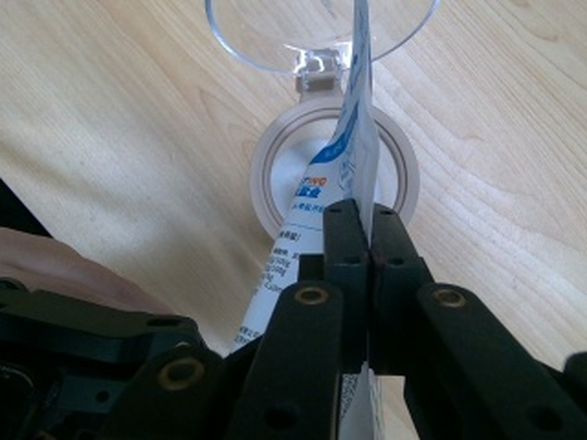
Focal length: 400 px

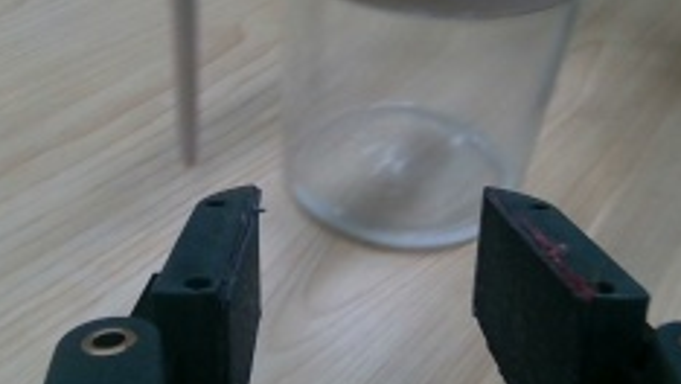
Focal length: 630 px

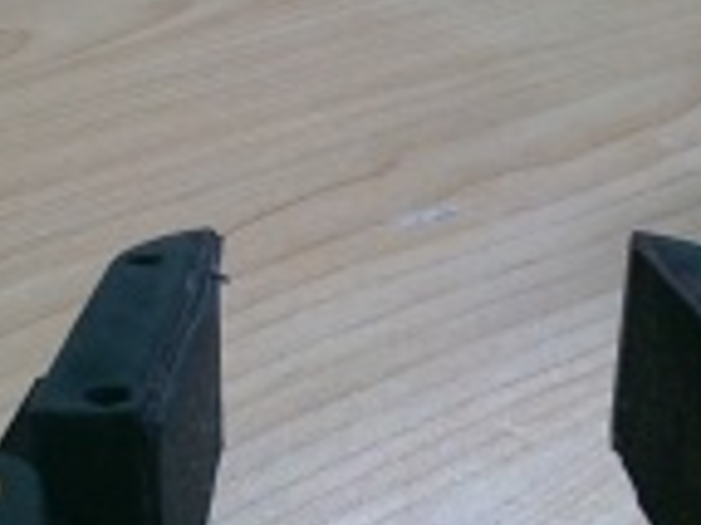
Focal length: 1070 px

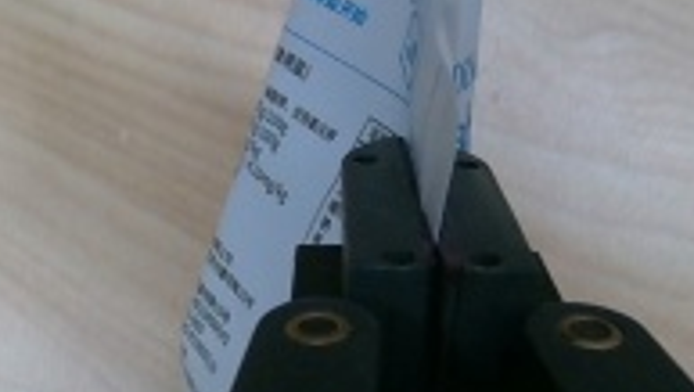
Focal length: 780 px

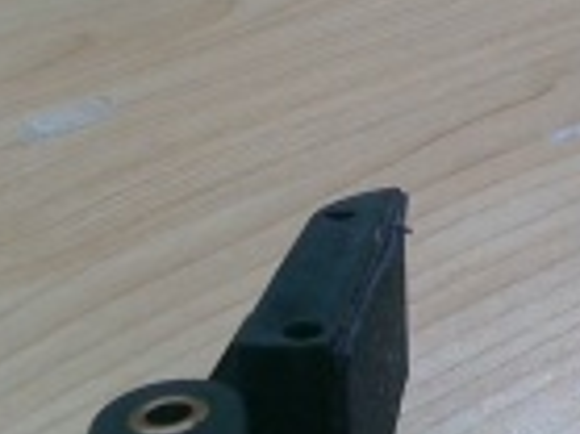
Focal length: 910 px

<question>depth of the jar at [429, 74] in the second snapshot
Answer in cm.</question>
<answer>Estimated at 15.2 centimetres.</answer>
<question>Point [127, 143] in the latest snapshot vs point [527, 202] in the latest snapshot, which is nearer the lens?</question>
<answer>Should be point [527, 202] in the latest snapshot.</answer>
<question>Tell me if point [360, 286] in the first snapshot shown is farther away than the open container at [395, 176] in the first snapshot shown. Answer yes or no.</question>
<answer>No.</answer>
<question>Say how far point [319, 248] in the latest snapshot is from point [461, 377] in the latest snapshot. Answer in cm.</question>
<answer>Roughly 8.1 centimetres in a straight line.</answer>
